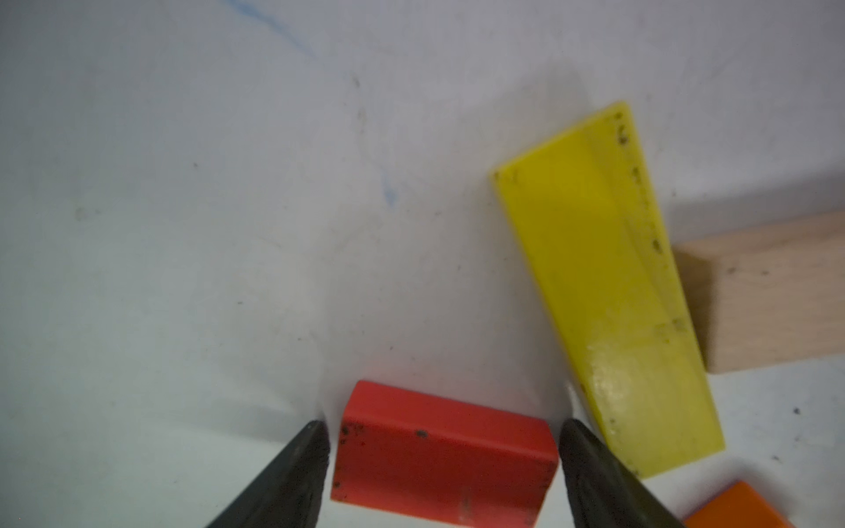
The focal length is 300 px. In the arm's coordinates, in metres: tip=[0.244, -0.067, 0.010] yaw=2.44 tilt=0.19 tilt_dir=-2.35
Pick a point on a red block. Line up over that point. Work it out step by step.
Red block: pixel (438, 459)
Where the gripper would land: (437, 432)
Error right in the picture ≈ 0.000 m
Error up in the picture ≈ 0.009 m (measured in the arm's xy plane; from this camera angle, the point appears below the landing spot)
Picture right, in the arm's axes = (cos(yaw), sin(yaw)) = (cos(2.44), sin(2.44)) = (-0.764, 0.645)
Picture up, in the arm's axes = (-sin(yaw), cos(yaw)) = (-0.645, -0.764)
Move = error right × picture right + error up × picture up = 0.000 × (-0.764, 0.645) + 0.009 × (-0.645, -0.764) = (-0.006, -0.007) m
New position = tip + move = (0.244, -0.067) + (-0.006, -0.007) = (0.238, -0.074) m
Distance to move = √((-0.006)² + (-0.007)²) = 0.009 m
Lined up to begin with (within 0.02 m)? 0.009 < 0.02, so yes
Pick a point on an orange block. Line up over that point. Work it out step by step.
Orange block: pixel (737, 508)
Where the gripper would land: (437, 432)
Error right in the picture ≈ 0.097 m
Error up in the picture ≈ -0.023 m
Picture right, in the arm's axes = (cos(yaw), sin(yaw)) = (cos(2.44), sin(2.44)) = (-0.764, 0.645)
Picture up, in the arm's axes = (-sin(yaw), cos(yaw)) = (-0.645, -0.764)
Move = error right × picture right + error up × picture up = 0.097 × (-0.764, 0.645) + (-0.023) × (-0.645, -0.764) = (-0.059, 0.080) m
New position = tip + move = (0.244, -0.067) + (-0.059, 0.080) = (0.185, 0.013) m
Distance to move = √((-0.059)² + 0.080²) = 0.099 m
Lined up to begin with (within 0.02 m)? 0.099 ≥ 0.02, so no
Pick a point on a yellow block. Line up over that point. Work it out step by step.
Yellow block: pixel (576, 195)
Where the gripper would land: (437, 432)
Error right in the picture ≈ 0.029 m
Error up in the picture ≈ 0.070 m
Picture right, in the arm's axes = (cos(yaw), sin(yaw)) = (cos(2.44), sin(2.44)) = (-0.764, 0.645)
Picture up, in the arm's axes = (-sin(yaw), cos(yaw)) = (-0.645, -0.764)
Move = error right × picture right + error up × picture up = 0.029 × (-0.764, 0.645) + 0.070 × (-0.645, -0.764) = (-0.067, -0.035) m
New position = tip + move = (0.244, -0.067) + (-0.067, -0.035) = (0.177, -0.102) m
Distance to move = √((-0.067)² + (-0.035)²) = 0.076 m
Lined up to begin with (within 0.02 m)? 0.076 ≥ 0.02, so no
